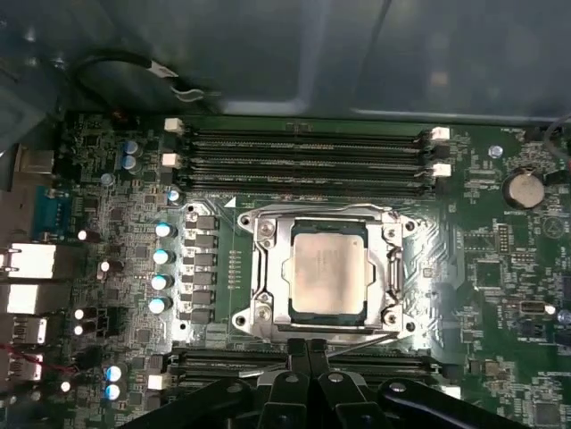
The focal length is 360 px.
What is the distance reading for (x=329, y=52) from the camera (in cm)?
15.1

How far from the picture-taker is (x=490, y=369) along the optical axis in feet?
0.63

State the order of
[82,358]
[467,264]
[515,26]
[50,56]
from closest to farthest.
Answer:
[515,26] → [50,56] → [82,358] → [467,264]

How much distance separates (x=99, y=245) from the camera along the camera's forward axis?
201 millimetres

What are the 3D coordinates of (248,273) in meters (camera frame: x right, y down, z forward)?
(-0.020, 0.031, 0.199)

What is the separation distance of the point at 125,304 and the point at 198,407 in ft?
0.41

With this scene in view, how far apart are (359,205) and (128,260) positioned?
0.442 feet

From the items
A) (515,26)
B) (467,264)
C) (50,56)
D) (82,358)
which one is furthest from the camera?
(467,264)

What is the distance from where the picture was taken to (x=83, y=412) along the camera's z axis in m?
0.19

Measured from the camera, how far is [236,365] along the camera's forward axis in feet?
0.63

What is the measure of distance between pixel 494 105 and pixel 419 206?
67 millimetres

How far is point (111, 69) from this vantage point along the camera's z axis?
16.8cm

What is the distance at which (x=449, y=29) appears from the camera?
133 millimetres

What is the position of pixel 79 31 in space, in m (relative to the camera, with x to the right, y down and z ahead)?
(-0.083, -0.076, 0.143)

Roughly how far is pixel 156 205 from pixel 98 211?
0.03 meters

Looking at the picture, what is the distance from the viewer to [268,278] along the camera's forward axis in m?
0.19

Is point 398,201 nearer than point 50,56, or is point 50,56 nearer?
point 50,56

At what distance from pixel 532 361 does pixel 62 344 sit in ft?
0.85

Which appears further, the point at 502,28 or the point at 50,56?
the point at 50,56

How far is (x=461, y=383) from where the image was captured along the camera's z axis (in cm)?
19.2

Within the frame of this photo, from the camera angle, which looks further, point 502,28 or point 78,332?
point 78,332

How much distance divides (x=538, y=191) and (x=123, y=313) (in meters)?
0.24

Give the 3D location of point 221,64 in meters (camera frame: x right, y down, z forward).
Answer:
(-0.029, -0.073, 0.168)
